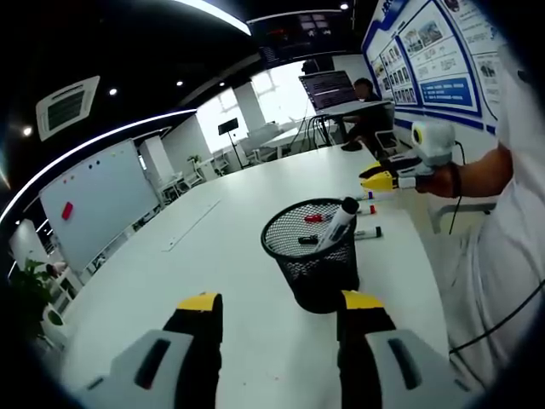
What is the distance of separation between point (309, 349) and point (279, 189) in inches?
18.18

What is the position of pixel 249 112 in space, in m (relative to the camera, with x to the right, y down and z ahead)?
(-0.866, -2.797, 4.717)

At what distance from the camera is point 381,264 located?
0.193 metres

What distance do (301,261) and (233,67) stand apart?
4.792m

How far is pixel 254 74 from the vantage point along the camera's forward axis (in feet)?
13.233

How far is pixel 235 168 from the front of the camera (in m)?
5.107

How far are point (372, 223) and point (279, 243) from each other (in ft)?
0.574

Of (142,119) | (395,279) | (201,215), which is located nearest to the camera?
(395,279)

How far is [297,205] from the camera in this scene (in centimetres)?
20.2

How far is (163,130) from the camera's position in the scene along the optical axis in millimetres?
5303

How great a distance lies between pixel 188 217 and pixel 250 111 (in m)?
4.972

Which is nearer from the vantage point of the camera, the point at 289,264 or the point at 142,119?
the point at 289,264

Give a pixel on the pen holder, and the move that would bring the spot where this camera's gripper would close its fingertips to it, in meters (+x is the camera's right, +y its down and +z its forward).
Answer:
[313,260], offset (0.031, -0.008, 0.012)

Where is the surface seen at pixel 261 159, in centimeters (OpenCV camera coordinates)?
(-32.5, -88.0, 324.7)

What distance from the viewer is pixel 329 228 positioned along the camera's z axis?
0.499 ft

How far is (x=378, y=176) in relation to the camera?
10.53 inches

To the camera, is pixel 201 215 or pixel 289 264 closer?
pixel 289 264

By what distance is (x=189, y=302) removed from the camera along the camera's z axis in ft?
0.287
